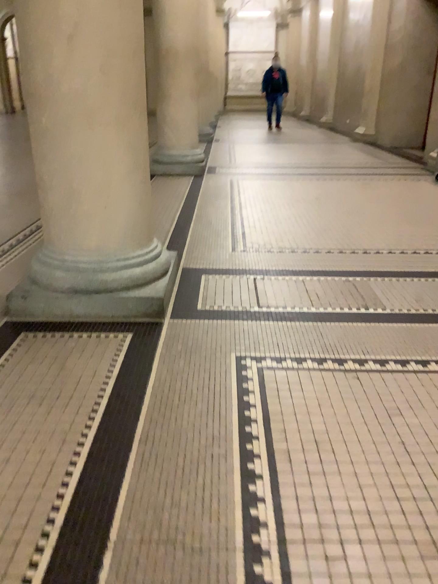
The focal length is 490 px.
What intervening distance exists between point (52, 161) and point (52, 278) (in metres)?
0.53

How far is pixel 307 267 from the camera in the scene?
116 inches

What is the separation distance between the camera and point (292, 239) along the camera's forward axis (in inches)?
138

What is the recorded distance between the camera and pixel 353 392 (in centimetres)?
173

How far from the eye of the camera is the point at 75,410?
1.60 meters

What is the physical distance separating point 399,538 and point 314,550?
208 millimetres

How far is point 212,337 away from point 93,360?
0.50 meters

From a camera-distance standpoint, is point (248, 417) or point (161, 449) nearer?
point (161, 449)

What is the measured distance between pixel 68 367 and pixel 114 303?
44 cm

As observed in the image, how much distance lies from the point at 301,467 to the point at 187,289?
53.7 inches

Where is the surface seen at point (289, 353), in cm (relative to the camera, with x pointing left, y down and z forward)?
(-29, 27, 196)

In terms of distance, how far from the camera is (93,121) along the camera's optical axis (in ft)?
6.67

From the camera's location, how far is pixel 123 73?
2.02 meters

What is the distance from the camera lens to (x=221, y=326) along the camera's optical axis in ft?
7.15

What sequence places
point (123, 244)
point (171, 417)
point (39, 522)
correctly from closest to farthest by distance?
point (39, 522) → point (171, 417) → point (123, 244)

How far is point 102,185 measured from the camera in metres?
2.14

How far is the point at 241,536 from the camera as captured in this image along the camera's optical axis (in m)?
1.16

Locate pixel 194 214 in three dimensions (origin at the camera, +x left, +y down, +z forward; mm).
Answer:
(203, -599, 4090)

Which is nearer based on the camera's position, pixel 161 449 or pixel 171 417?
pixel 161 449

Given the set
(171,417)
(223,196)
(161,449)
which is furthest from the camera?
(223,196)

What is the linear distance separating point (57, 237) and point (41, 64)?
733mm

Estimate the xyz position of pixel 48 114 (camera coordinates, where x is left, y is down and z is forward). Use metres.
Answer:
(0.71, -0.72, 2.03)

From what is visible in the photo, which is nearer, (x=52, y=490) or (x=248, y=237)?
(x=52, y=490)
